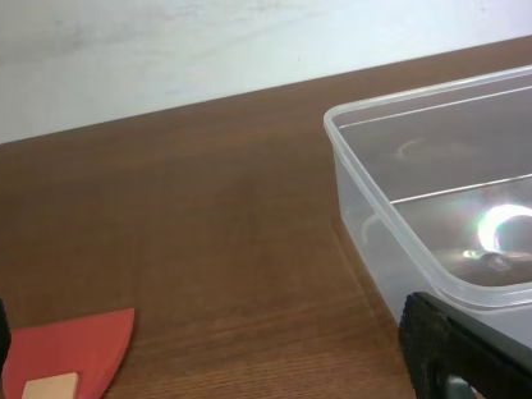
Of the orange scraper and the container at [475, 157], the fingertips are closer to the orange scraper.
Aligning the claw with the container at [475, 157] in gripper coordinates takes 21.9 cm right and 6.7 cm down.
